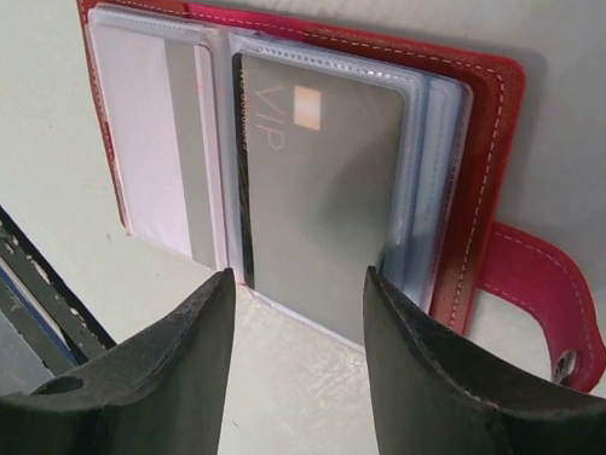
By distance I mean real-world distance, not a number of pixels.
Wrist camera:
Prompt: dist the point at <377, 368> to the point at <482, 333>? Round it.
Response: Roughly 5 centimeters.

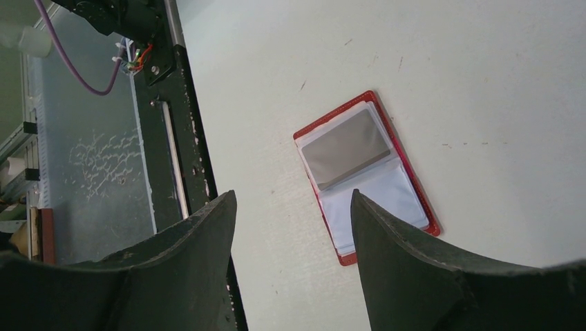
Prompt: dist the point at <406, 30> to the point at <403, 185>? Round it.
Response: Roughly 16 centimeters.

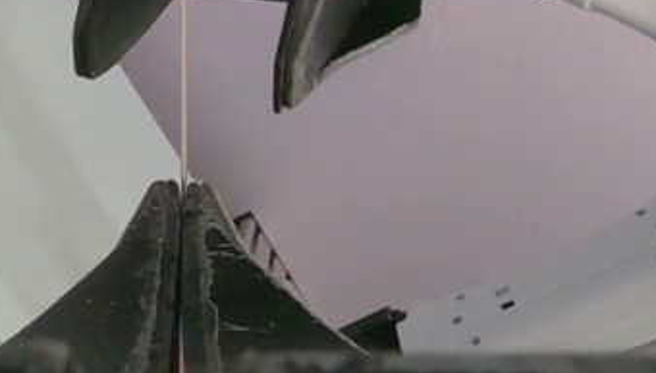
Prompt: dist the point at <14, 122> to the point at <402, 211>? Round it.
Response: Roughly 43 centimeters.

